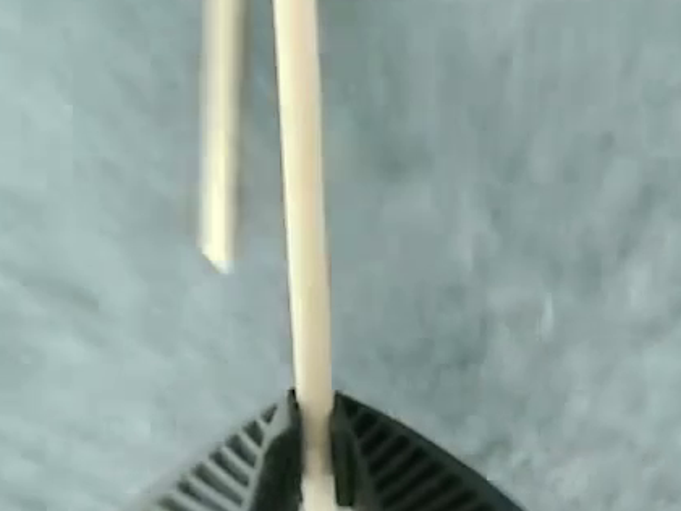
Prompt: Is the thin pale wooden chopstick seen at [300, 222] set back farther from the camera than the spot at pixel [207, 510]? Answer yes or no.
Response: Yes

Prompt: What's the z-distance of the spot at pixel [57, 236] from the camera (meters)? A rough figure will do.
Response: 0.22 m

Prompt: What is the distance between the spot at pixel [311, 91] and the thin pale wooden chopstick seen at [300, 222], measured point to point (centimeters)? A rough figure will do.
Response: 2 cm

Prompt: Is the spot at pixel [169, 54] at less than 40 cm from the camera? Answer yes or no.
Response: Yes

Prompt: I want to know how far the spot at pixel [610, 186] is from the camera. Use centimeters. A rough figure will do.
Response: 19 cm

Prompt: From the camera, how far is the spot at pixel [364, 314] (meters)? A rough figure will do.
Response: 0.21 m

